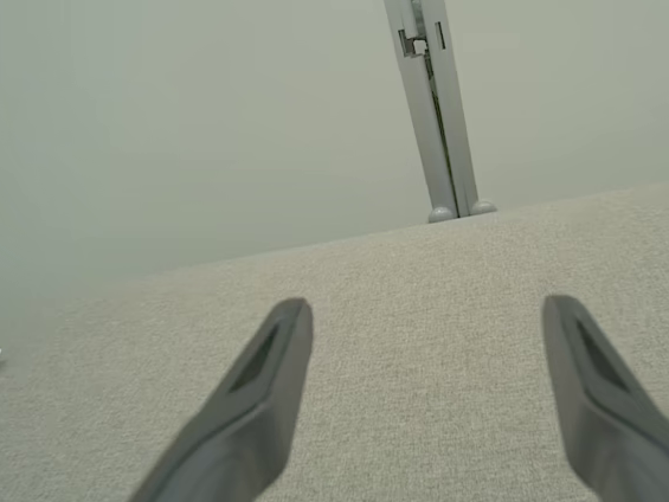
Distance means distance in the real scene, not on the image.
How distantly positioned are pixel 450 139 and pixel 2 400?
2.054ft

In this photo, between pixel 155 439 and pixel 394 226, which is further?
pixel 394 226

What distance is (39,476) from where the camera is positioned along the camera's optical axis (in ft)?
1.180

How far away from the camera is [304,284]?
481mm

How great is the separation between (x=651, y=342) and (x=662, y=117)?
1.916 feet

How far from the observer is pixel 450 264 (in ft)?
1.441

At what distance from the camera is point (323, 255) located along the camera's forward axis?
0.531 meters

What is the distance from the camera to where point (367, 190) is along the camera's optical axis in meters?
0.899

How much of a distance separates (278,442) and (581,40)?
31.14 inches

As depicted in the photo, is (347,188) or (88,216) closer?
(347,188)

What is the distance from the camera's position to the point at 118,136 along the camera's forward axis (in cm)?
93.5

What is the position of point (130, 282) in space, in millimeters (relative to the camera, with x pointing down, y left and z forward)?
(33, 202, 613)

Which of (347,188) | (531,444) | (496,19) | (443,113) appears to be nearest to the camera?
(531,444)

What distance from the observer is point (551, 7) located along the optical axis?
72.8cm

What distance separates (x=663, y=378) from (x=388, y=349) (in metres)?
0.156

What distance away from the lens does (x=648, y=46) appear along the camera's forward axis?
2.368ft

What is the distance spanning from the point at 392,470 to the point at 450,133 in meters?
0.634

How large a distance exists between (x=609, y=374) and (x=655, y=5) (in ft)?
2.575

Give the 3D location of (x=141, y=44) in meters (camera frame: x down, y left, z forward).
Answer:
(-0.289, 0.268, 0.864)

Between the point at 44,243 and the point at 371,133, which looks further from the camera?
the point at 44,243

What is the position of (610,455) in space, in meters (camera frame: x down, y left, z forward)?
(0.028, -0.038, 0.076)

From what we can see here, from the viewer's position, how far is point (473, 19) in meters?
0.757

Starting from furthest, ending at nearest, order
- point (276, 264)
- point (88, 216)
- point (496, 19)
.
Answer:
1. point (88, 216)
2. point (496, 19)
3. point (276, 264)
